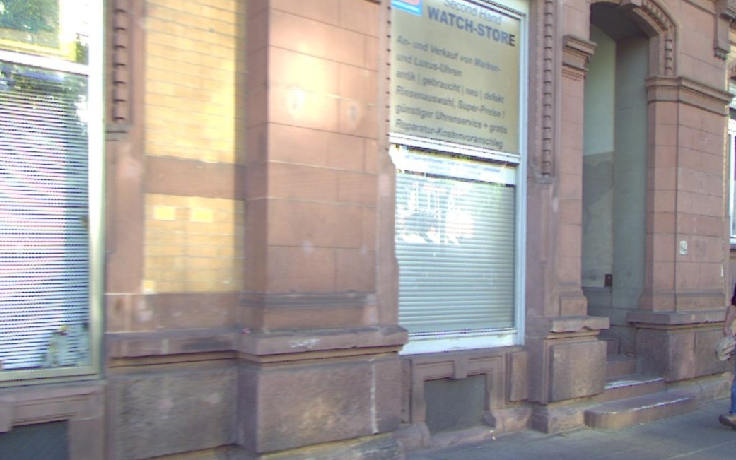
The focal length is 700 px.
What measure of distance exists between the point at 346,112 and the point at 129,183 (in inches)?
61.7

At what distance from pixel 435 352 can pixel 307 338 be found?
4.98 ft

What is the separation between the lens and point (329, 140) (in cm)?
484

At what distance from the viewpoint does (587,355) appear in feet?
21.7

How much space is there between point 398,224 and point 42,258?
2.68 metres

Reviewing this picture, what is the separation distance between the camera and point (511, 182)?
6.68 metres

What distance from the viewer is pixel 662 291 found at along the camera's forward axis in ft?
25.9

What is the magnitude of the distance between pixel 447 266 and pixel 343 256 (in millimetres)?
1386

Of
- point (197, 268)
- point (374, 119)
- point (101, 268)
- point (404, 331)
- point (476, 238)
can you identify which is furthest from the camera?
point (476, 238)

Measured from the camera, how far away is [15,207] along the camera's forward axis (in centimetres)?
400

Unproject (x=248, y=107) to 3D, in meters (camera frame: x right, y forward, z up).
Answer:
(-0.82, 4.80, 0.79)

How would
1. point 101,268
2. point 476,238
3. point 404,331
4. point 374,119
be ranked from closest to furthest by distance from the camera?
point 101,268 < point 374,119 < point 404,331 < point 476,238

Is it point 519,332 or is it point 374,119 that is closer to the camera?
point 374,119

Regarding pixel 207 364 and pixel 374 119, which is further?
pixel 374 119

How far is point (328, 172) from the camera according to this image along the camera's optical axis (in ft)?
15.9

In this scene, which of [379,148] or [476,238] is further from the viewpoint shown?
[476,238]

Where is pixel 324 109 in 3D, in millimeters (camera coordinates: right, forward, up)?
(-302, 4870, 793)

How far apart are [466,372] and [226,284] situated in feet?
7.65

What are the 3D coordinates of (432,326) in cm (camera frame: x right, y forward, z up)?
(54, 589, -78)

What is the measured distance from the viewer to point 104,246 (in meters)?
4.09

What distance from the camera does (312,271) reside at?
472 centimetres

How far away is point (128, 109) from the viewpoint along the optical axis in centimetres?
430

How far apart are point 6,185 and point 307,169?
1.85 meters
